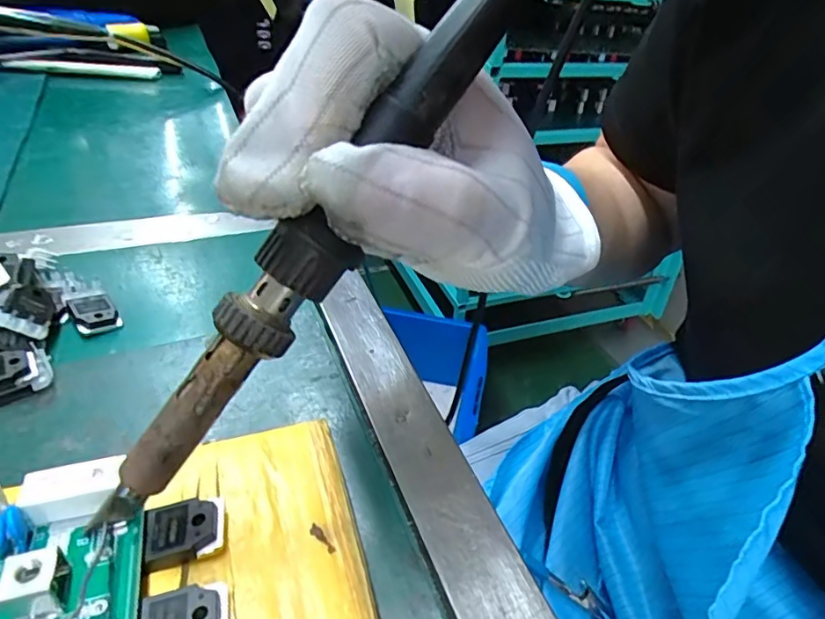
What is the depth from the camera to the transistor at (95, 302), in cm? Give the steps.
Edges: (66, 274), (106, 334)
Physical size parallel to the image plane ≈ 3.1 cm
Size in the image = sqrt((106 - 66)^2 + (334 - 274)^2) = 72 px
Focal length ≈ 550 px
Depth = focal length * physical size / size in the image = 550 * 3.1 / 72 = 23.7 cm
